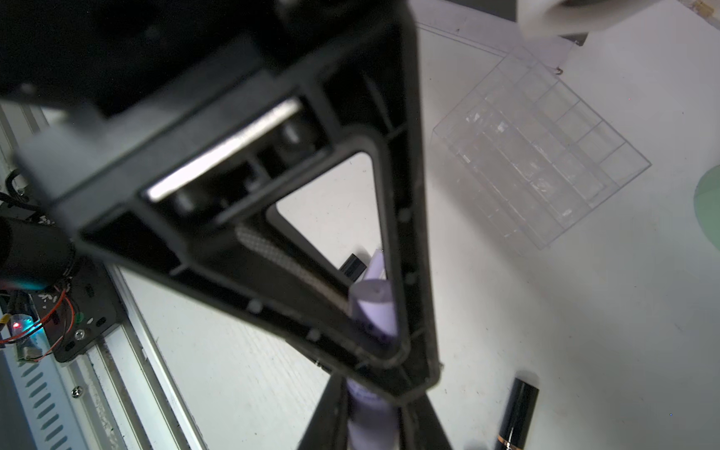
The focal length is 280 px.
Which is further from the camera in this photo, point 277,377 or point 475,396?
point 277,377

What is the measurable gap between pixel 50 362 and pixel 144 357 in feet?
0.305

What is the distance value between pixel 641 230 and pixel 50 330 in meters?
0.594

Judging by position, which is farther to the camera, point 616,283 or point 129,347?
point 129,347

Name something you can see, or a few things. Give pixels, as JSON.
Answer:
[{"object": "clear gridded organizer", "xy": [541, 150]}]

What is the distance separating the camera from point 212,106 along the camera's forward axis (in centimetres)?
4.3

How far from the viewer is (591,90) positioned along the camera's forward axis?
1.027 ft

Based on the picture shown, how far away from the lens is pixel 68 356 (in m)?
0.280

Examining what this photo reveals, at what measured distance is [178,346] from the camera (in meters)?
0.289

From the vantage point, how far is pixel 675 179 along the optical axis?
0.281m

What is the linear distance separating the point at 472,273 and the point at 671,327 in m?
0.184

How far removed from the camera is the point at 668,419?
0.234m

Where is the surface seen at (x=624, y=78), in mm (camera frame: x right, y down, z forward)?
(306, -158, 313)

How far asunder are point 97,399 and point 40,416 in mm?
57

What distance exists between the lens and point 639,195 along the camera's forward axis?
281mm

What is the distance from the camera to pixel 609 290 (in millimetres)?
262

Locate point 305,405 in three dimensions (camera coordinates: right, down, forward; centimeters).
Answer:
(-5.1, 15.8, 26.4)

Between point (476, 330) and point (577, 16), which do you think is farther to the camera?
point (476, 330)
